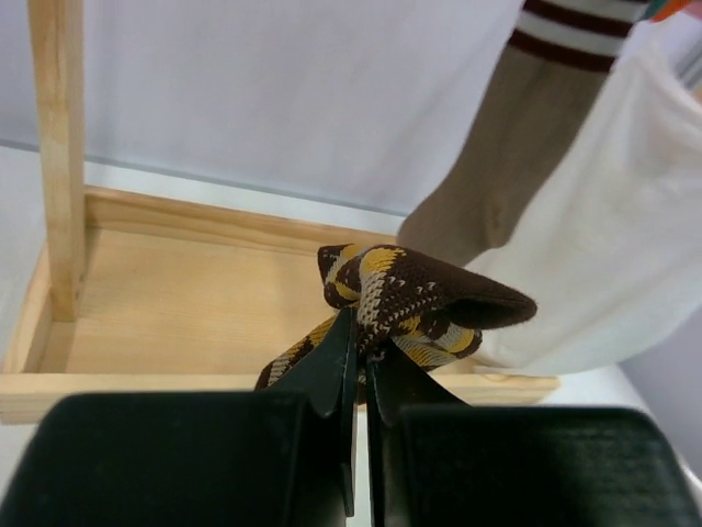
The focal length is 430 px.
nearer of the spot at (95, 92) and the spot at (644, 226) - The spot at (644, 226).
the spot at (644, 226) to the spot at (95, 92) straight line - 63.2 centimetres.
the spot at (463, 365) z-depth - 55.3 centimetres.
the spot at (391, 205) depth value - 77.5 centimetres.
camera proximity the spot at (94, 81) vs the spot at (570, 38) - The spot at (570, 38).
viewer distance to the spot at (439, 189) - 37.6 centimetres.
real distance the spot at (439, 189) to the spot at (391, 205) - 40.1 centimetres.
